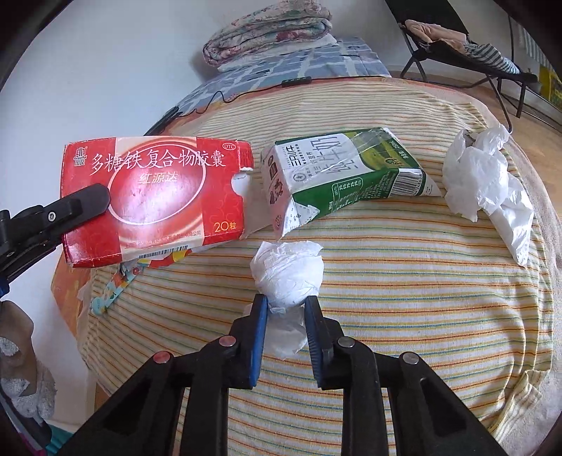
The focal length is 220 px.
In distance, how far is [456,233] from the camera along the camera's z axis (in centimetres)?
12.7

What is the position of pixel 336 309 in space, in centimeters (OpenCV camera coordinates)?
(3.4, 4.2, 13.1)

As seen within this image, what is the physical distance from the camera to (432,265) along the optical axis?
0.123 m

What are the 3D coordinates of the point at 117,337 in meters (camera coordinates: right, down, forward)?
(-0.186, 0.105, 0.173)

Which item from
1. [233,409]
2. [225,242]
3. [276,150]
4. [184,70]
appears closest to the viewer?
[233,409]

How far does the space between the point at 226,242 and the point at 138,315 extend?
0.405 feet

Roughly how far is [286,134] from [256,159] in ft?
0.170

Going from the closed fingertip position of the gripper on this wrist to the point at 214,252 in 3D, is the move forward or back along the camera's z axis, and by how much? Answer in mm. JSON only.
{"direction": "forward", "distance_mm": 54}

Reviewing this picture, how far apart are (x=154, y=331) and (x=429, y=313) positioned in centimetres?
22.1

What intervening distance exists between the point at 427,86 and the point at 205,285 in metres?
0.454

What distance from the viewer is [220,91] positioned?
627 mm

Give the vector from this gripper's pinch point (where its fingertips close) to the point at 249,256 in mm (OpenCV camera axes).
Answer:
(-27, -26, 41)

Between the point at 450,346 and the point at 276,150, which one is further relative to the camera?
the point at 276,150

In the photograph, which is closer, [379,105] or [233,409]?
[233,409]

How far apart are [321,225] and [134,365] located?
22.3 centimetres

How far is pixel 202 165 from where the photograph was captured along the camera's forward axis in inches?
5.04

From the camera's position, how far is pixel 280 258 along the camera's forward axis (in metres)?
0.120

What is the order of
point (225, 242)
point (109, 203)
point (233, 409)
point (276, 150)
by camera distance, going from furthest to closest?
point (225, 242) > point (276, 150) > point (233, 409) > point (109, 203)

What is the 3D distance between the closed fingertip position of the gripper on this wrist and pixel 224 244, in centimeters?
8.4

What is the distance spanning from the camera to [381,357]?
0.228 ft

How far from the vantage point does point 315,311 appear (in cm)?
9.9

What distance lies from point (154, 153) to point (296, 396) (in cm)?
17.3

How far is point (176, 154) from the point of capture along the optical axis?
0.116 metres

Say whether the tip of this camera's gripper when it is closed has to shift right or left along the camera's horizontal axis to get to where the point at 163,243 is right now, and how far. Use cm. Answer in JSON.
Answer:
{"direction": "left", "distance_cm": 7.1}

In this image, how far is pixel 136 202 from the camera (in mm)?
100

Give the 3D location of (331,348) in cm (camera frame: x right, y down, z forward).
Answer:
(1.8, 3.9, 7.3)
